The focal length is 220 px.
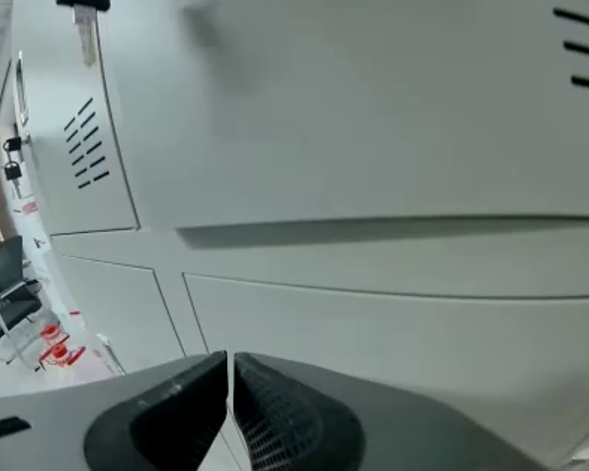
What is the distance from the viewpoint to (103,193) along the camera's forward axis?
0.141m

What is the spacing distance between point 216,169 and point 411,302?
0.349 feet

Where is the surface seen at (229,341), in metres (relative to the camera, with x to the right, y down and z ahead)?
(-0.043, 0.077, 0.147)

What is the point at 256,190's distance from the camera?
0.310ft

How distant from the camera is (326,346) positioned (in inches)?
4.77

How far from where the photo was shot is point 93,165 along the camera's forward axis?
135mm

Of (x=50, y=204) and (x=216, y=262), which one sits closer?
(x=216, y=262)

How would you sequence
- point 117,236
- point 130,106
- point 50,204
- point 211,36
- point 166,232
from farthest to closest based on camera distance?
1. point 50,204
2. point 117,236
3. point 166,232
4. point 130,106
5. point 211,36

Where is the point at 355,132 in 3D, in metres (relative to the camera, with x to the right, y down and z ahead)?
(0.023, -0.036, 0.079)

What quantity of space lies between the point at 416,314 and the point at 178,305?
155 mm

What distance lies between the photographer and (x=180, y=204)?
0.351 feet

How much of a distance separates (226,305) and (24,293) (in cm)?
212.9

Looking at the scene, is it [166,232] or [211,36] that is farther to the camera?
[166,232]

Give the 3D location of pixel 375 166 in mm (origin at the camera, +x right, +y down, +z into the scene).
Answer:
(30, -24, 81)

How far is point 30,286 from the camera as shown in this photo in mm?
968

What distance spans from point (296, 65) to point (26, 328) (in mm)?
3036

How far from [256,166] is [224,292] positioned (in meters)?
0.081

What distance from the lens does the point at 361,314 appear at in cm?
10.9

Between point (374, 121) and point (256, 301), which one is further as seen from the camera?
point (256, 301)

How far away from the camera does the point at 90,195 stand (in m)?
0.149

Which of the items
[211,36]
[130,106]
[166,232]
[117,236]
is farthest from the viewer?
[117,236]

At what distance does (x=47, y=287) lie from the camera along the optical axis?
0.838 metres

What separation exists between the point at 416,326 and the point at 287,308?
0.065 meters
